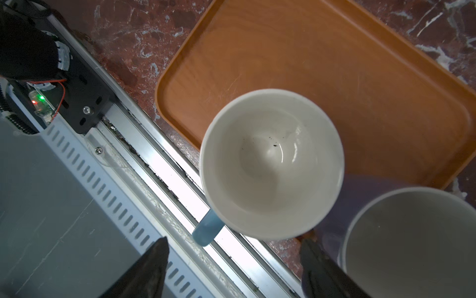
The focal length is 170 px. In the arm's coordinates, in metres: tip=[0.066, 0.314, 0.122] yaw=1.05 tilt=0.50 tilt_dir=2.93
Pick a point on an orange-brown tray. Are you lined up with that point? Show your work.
Orange-brown tray: at (316, 49)
Where the gripper would land: (244, 194)
Gap right in the picture: about 0.082 m
Gap up in the picture: about 0.158 m
Picture right, in the arm's axes = (cos(yaw), sin(yaw)) = (cos(1.05), sin(1.05)) = (0.498, 0.867)
Picture up, in the arm's axes = (-sin(yaw), cos(yaw)) = (-0.867, 0.498)
Move = gap right * picture right + gap up * picture up = 0.082 * (0.498, 0.867) + 0.158 * (-0.867, 0.498) = (-0.096, 0.150) m
Target = tip + move = (0.066, 0.314) + (-0.096, 0.150) = (-0.030, 0.464) m
Distance to move = sqrt((-0.096)^2 + 0.150^2) = 0.178 m
Lined up (within 0.02 m)? 0.178 >= 0.02, so no
